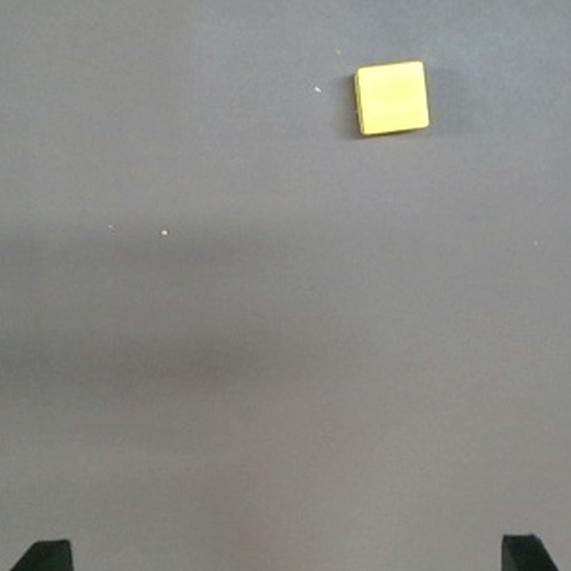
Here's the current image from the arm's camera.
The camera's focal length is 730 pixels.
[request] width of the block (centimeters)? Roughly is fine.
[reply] Around 5 cm across.
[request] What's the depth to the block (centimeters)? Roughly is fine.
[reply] Estimated at 55 cm.
